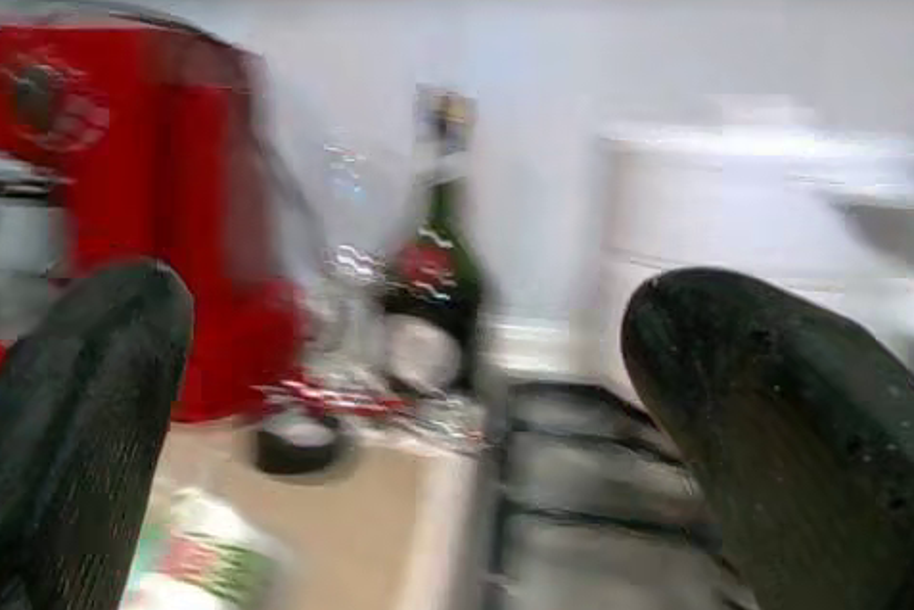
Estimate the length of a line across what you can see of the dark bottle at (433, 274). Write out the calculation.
Physical size ≈ 23.0 cm
Endpoints: (433, 93), (433, 392)
Apparent size = 392 - 93 = 299 px
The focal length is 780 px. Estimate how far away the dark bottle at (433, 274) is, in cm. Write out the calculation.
Depth = focal length × physical size / apparent size = 780 × 23.0 / 299 = 60.0 cm
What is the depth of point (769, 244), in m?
0.41
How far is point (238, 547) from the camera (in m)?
0.22
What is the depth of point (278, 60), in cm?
73.2
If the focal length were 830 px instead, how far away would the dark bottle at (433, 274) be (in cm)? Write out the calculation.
Depth = focal length × physical size / apparent size = 830 × 23.0 / 299 = 63.8 cm
